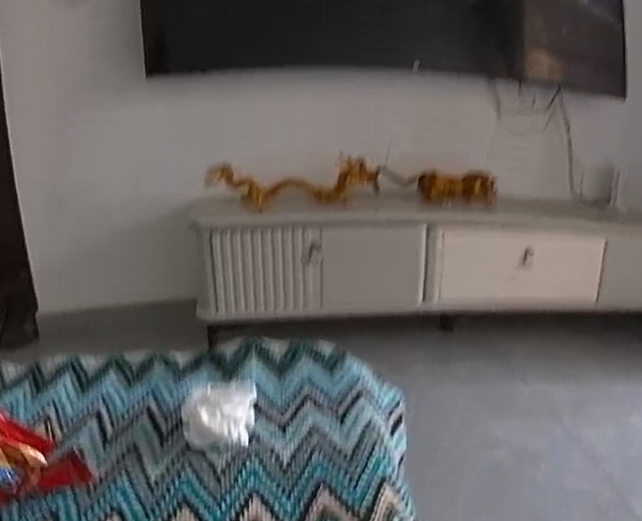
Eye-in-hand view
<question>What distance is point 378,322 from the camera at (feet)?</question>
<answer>5.8</answer>
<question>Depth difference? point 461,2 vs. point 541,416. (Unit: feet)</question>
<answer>1.1</answer>
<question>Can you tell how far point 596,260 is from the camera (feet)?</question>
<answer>5.3</answer>
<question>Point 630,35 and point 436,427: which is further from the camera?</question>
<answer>point 630,35</answer>
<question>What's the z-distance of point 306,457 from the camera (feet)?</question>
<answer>1.1</answer>
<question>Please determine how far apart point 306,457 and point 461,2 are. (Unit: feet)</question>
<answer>5.3</answer>
